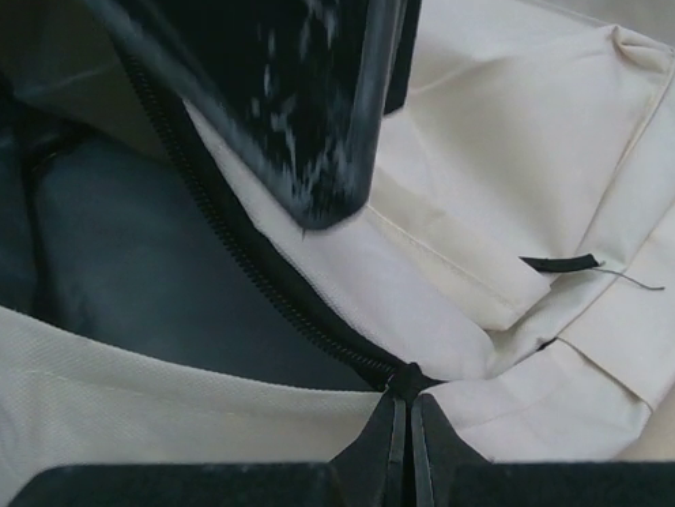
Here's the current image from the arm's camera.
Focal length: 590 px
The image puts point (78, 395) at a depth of 202 millimeters.
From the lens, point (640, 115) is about 290 millimeters away.
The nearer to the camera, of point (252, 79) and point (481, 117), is point (252, 79).
